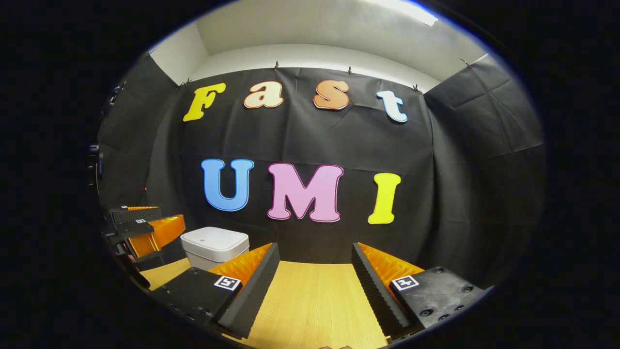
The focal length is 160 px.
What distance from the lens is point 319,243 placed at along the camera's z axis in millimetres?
757

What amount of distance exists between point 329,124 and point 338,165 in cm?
24.4

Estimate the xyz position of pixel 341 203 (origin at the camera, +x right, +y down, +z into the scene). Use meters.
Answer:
(0.147, 0.137, 0.741)

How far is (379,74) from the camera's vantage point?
0.80 meters

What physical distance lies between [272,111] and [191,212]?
2.759ft

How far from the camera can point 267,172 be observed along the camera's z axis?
0.73 m

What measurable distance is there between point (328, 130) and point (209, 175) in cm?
70.9

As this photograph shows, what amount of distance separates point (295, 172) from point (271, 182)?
0.13 meters

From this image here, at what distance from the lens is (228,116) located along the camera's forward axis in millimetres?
722

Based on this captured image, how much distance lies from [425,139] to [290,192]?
2.945 feet

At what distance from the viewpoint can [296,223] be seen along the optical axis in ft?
2.46

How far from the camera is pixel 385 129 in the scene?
0.74m

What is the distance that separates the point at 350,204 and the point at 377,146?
37.0 cm

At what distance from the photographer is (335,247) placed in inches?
29.82

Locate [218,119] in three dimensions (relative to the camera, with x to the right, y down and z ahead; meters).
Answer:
(-0.551, -0.403, 0.719)

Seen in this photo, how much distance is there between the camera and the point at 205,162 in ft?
2.35

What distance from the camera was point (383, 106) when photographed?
0.75 m

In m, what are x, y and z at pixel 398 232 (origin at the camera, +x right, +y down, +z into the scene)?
(0.513, 0.353, 0.744)
